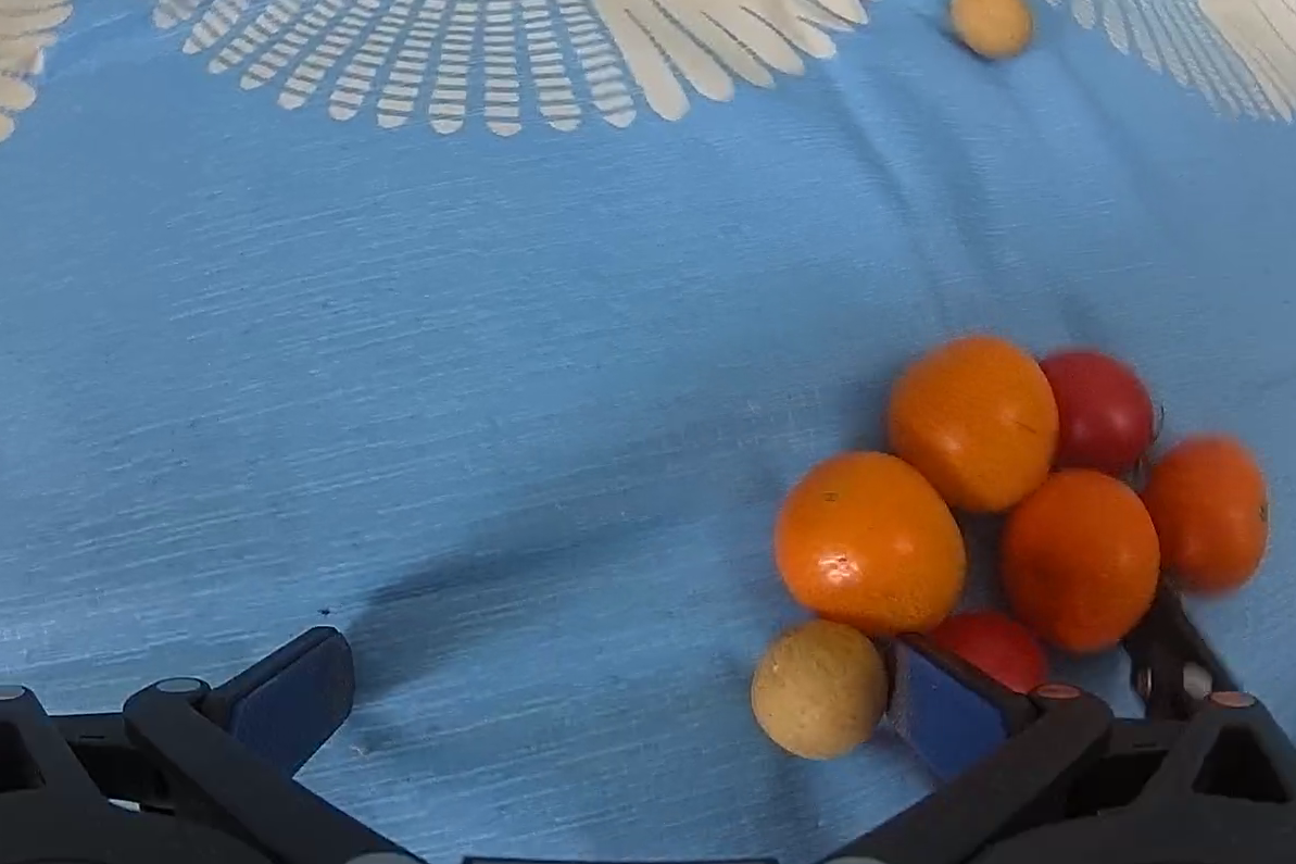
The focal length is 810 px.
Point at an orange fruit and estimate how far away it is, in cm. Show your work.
Position in the image: (867, 543)
Endpoints: (844, 622), (902, 461)
Apparent size = sqrt((902 - 844)^2 + (622 - 461)^2) = 171 px
True size ≈ 3.1 cm
Depth = focal length * true size / apparent size = 810 * 3.1 / 171 = 14.7 cm
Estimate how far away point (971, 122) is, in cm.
21.0
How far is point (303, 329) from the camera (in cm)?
16.9
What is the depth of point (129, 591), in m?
0.144
